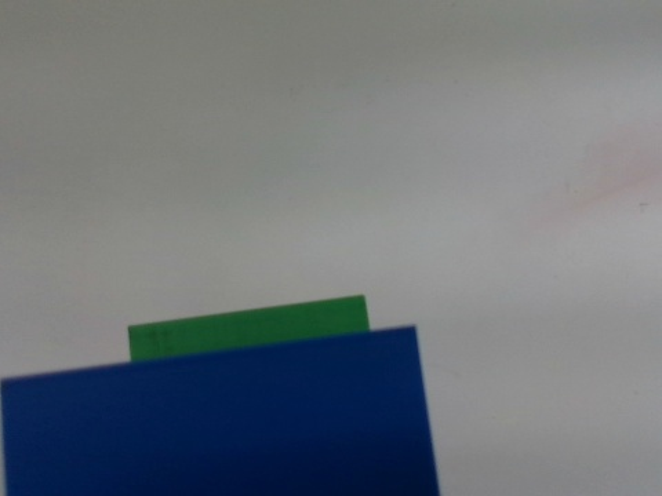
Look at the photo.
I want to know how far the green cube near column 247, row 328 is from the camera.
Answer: 16.3 cm.
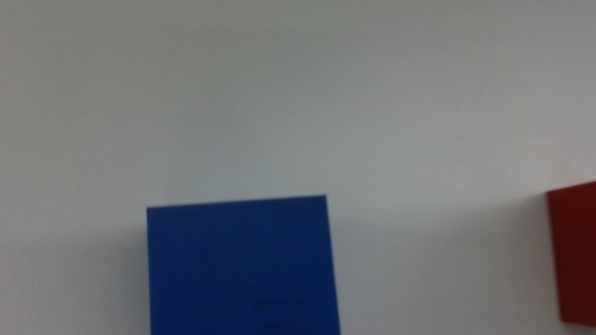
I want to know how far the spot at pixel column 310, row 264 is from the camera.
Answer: 15.0 cm.
